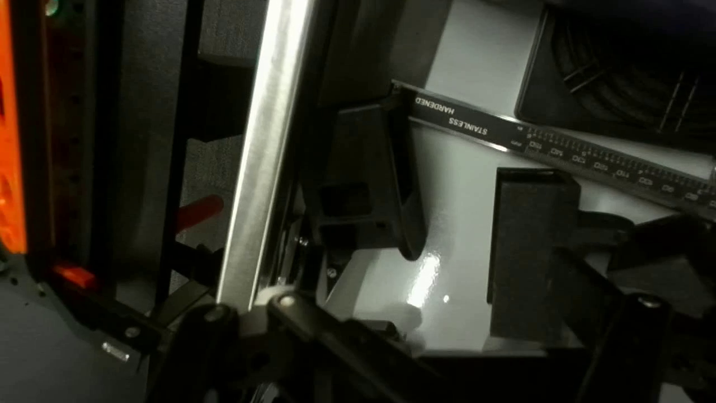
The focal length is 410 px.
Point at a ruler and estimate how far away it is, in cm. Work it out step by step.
Pixel: (662, 185)
Endpoints: (550, 165), (560, 133)
Span in pixels = sqrt((560 - 550)^2 + (165 - 133)^2) = 34 px
Real span: about 1.6 cm
Depth = focal length * real span / span in pixels = 410 * 1.6 / 34 = 19.3 cm
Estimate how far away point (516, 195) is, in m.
0.181
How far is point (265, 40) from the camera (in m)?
0.146
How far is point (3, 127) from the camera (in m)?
0.232
